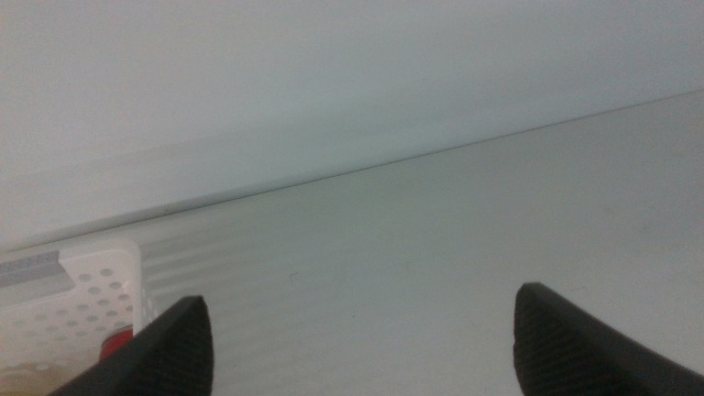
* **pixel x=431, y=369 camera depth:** 43.9 cm.
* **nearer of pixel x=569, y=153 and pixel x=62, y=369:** Pixel x=62, y=369.
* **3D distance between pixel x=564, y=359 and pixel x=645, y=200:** 54.5 cm.
